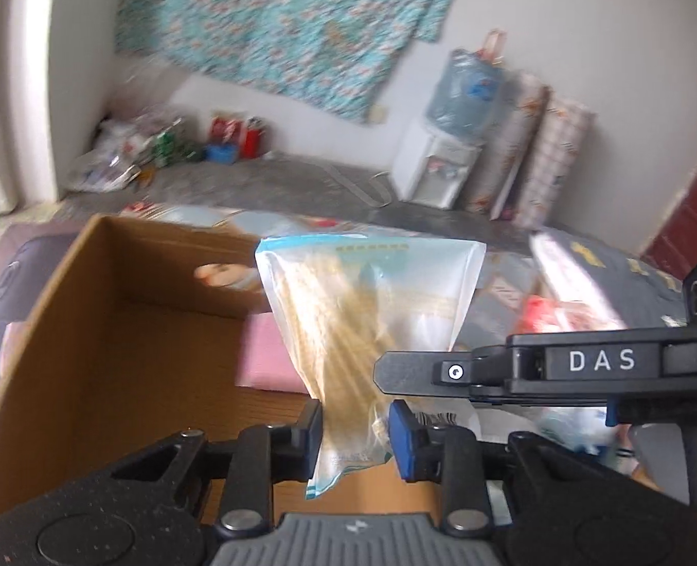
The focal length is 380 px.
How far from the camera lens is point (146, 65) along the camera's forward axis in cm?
130.8

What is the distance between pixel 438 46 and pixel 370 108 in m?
0.444

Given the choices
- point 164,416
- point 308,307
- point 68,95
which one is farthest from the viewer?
point 68,95

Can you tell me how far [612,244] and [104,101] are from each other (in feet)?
10.423

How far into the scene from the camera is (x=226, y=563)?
1.77 inches

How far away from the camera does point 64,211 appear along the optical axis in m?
1.122

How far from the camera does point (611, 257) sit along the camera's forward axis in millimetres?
714

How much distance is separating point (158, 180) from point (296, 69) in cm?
74.7

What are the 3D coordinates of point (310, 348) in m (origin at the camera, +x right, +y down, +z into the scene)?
(-0.015, 0.026, 0.153)

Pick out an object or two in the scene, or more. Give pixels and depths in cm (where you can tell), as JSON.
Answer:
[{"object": "grey blanket", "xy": [609, 271], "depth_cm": 67.5}, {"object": "floral cloth", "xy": [290, 30], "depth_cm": 136.3}, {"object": "water dispenser", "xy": [437, 174]}, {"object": "open cardboard box", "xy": [69, 328], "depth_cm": 26.0}]

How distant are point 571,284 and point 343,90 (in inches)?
54.03

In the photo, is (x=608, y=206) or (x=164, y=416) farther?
(x=608, y=206)

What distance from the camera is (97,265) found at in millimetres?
307

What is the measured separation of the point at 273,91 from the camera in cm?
155.1

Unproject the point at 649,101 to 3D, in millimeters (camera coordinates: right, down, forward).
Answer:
(1788, -1158, 1593)

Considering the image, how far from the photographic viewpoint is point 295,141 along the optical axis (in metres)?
1.746

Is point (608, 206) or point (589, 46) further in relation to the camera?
point (608, 206)

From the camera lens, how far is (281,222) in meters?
0.576
